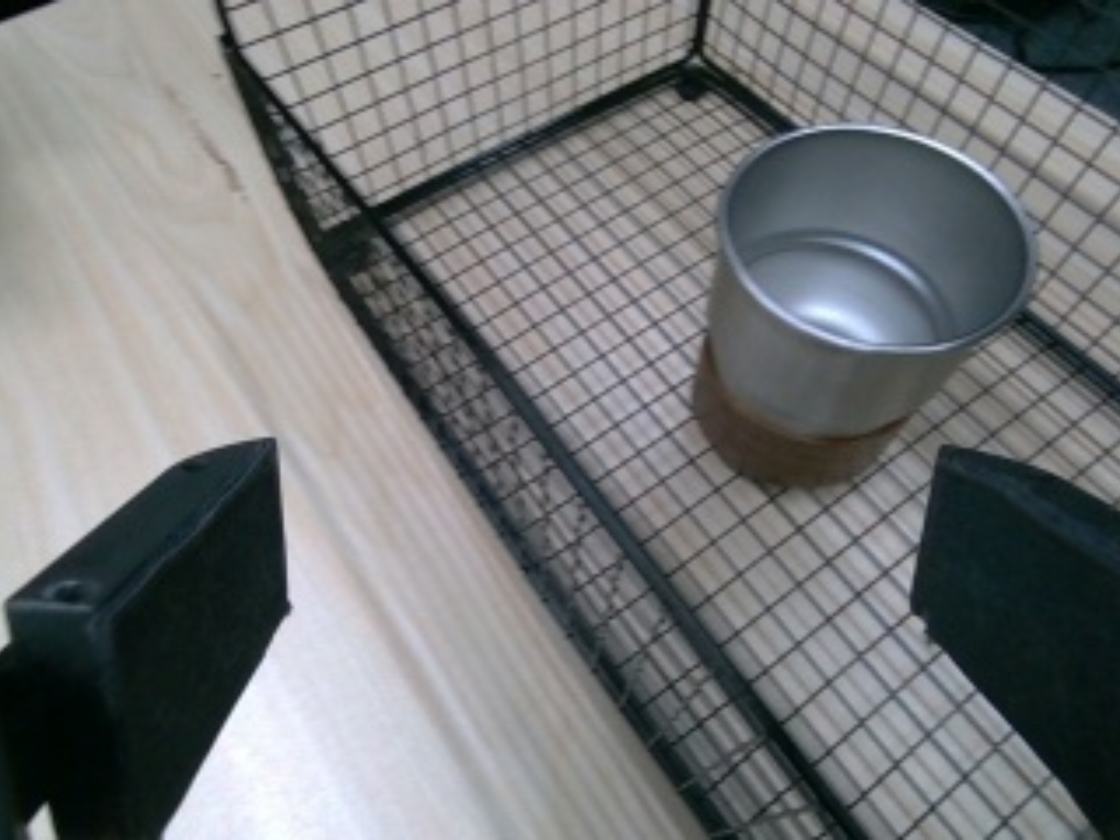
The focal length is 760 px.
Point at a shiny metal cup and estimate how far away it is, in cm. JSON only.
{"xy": [873, 229], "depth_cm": 23.5}
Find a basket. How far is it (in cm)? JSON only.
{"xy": [505, 141], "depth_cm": 33.9}
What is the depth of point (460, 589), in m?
0.25
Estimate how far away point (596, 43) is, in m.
0.38
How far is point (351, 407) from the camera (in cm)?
28.2
